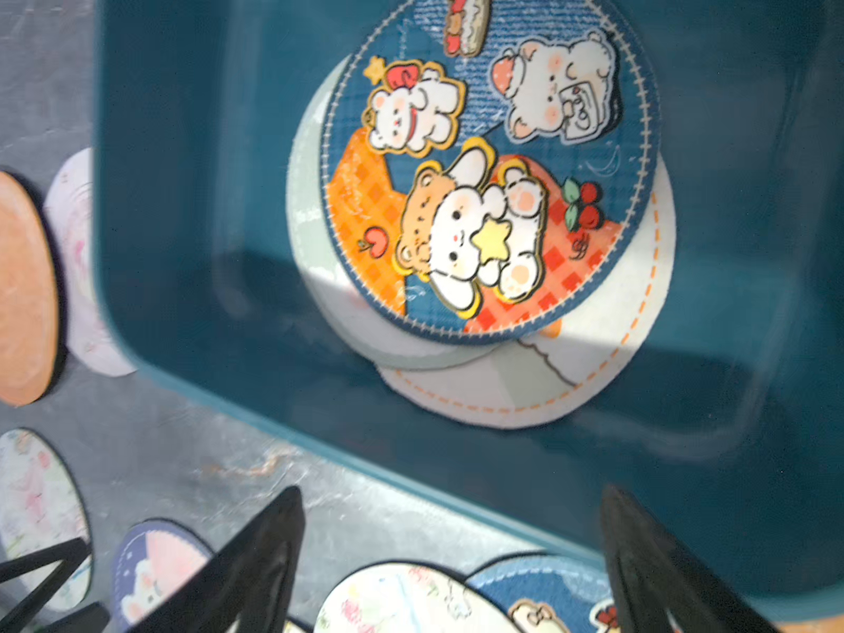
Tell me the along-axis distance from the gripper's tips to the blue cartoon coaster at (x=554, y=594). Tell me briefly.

The blue cartoon coaster at (x=554, y=594) is 4.8 cm ahead.

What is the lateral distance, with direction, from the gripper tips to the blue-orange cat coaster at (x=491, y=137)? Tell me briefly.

Estimate: 2.0 cm right.

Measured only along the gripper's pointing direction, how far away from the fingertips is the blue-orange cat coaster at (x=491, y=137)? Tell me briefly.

13.2 cm in the pointing direction.

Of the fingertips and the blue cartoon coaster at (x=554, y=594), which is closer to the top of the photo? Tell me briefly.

The fingertips are closer to the top edge than the blue cartoon coaster at (x=554, y=594).

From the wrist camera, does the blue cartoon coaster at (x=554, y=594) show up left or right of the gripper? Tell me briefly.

Right!

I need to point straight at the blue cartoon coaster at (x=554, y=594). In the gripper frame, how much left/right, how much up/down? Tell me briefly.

Move 5.9 cm right and 13.2 cm down.

